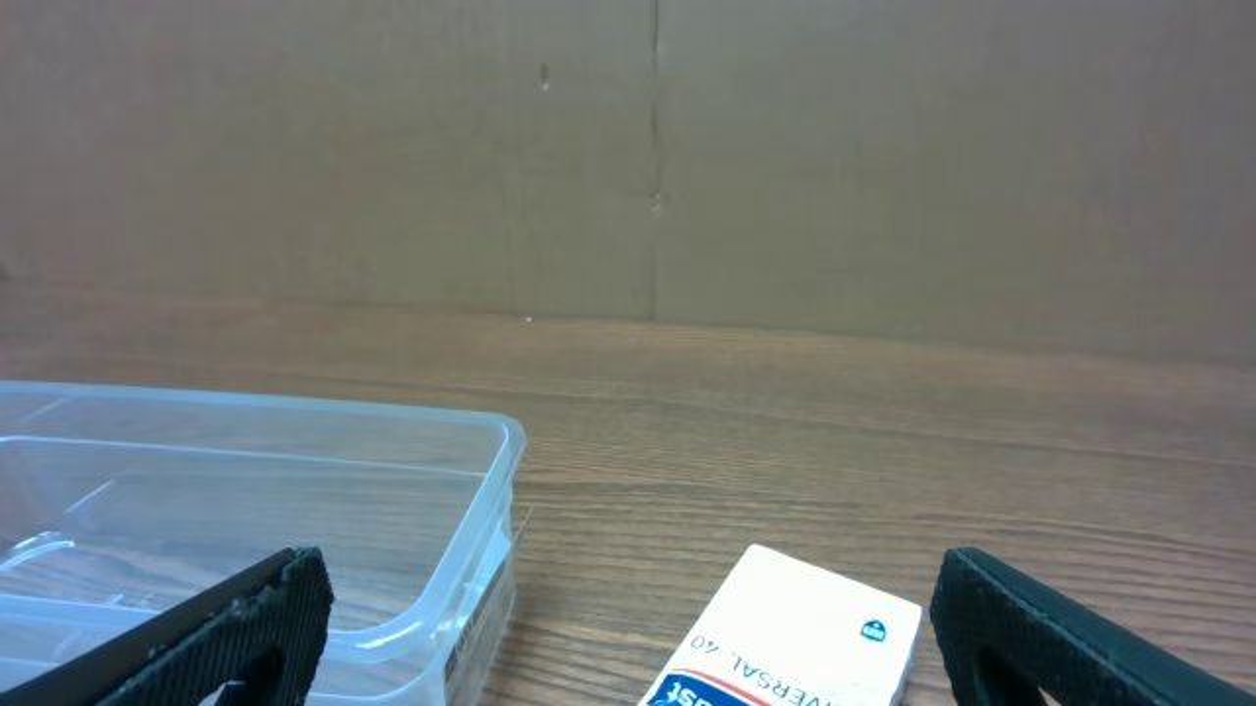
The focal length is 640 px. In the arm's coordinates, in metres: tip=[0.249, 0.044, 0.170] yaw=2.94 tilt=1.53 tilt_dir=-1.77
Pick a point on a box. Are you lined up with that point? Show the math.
Box: at (167, 481)
Where the gripper would land, going straight down: below the picture
Offset right in the picture ≈ -0.256 m
Offset up in the picture ≈ 0.208 m
Picture right, in the arm's axes = (cos(yaw), sin(yaw)) = (cos(2.94), sin(2.94)) = (-0.980, 0.200)
Picture up, in the arm's axes = (-sin(yaw), cos(yaw)) = (-0.200, -0.980)
Move = offset right · picture right + offset up · picture up = -0.256 · (-0.980, 0.200) + 0.208 · (-0.200, -0.980) = (0.209, -0.255) m
New position = tip + move = (0.249, 0.044) + (0.209, -0.255) = (0.458, -0.211) m
Distance to move = √(0.209² + (-0.255)²) = 0.330 m
Lined up (within 0.02 m)? 0.330 ≥ 0.02, so no
